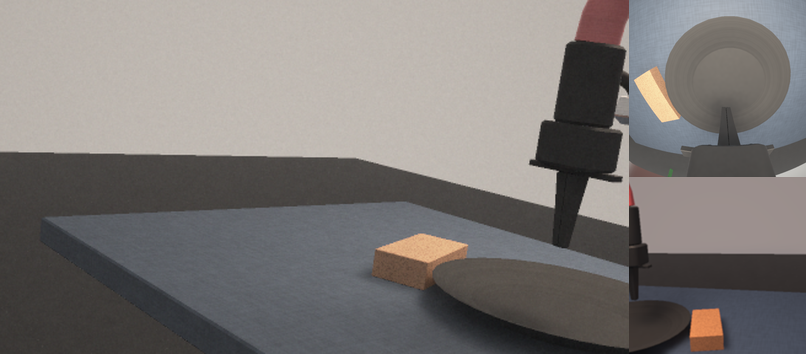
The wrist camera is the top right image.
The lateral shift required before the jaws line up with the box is 14 centimetres left.
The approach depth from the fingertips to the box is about 4 centimetres.
